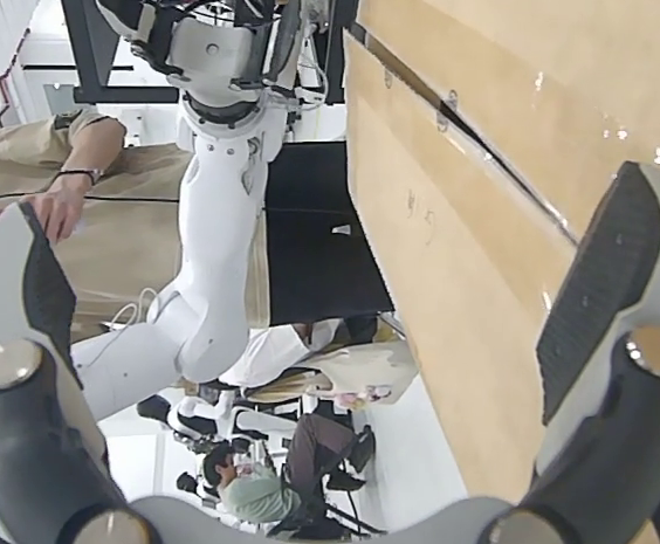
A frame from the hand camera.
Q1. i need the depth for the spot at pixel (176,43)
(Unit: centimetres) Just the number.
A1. 37.3

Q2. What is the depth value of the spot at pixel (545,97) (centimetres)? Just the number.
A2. 13.1

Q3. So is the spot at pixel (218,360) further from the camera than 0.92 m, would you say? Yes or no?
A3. no

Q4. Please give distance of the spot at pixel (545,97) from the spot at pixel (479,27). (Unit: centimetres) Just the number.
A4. 4.5

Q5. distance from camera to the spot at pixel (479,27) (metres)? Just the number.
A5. 0.163

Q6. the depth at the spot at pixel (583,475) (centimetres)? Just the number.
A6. 6.6

